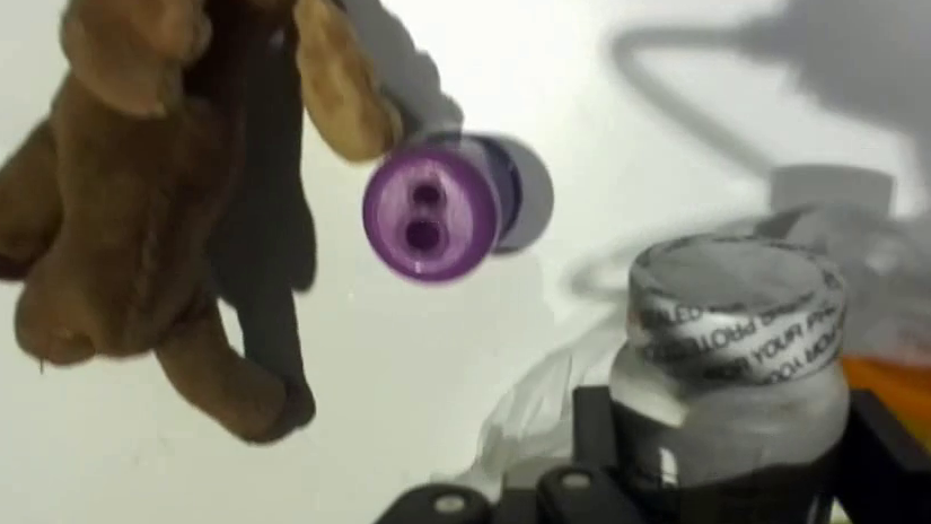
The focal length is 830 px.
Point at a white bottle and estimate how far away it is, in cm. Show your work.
Position in the image: (725, 381)
Edge pixels: (614, 400), (836, 444)
Span in pixels = sqrt((836 - 614)^2 + (444 - 400)^2) = 226 px
Physical span: about 4.1 cm
Depth = focal length * physical span / span in pixels = 830 * 4.1 / 226 = 15.1 cm
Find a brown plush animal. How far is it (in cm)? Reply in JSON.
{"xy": [93, 215], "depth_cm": 25.2}
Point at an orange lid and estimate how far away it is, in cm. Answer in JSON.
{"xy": [925, 392], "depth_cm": 28.1}
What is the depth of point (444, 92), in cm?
31.2
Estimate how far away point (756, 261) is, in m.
0.161
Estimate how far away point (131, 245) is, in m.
0.251
